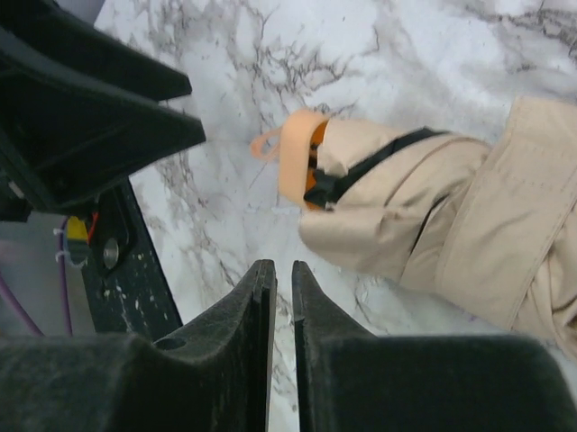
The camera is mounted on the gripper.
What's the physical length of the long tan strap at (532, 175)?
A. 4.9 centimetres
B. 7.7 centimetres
B.
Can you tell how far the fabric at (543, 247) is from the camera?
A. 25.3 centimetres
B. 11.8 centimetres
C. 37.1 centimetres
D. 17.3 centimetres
B.
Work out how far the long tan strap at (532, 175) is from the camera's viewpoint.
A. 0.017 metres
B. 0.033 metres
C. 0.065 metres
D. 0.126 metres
D.
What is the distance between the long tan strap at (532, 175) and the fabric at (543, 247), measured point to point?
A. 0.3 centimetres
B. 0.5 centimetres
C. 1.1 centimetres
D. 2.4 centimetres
D.
